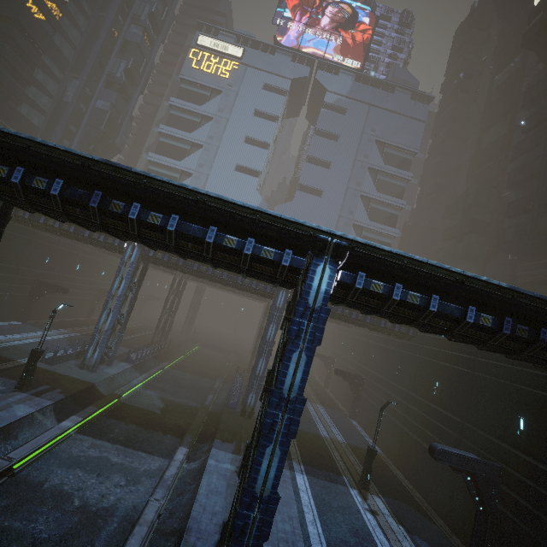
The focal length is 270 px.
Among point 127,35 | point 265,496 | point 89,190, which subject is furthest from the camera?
point 127,35

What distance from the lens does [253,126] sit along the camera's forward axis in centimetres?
5319

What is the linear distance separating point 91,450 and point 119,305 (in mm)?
11253

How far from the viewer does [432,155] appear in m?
57.9

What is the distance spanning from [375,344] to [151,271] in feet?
162

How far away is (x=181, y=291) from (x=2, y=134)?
32868 millimetres

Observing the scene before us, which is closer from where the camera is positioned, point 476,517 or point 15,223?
point 476,517

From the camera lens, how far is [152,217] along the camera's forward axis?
365 inches

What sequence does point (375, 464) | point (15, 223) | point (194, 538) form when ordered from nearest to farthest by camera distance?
1. point (194, 538)
2. point (375, 464)
3. point (15, 223)

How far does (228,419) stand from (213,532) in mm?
10876

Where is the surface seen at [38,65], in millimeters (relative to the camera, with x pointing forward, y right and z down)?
(39031, -33481, -29700)

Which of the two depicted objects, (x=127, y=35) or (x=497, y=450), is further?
(x=127, y=35)

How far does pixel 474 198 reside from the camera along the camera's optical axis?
40.4 m

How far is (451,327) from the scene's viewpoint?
9766 mm

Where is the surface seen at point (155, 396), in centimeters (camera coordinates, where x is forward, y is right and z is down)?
(2445, -1058, 1097)

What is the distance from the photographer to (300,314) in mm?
9102

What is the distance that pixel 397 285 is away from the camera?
30.7 ft

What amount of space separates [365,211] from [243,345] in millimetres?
38351

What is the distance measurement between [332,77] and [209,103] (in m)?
25.4

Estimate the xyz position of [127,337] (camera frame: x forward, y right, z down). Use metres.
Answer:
(37.91, -20.20, 8.83)

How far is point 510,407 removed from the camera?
14.8 m

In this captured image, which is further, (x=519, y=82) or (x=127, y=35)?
(x=127, y=35)

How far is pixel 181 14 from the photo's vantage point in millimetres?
72188
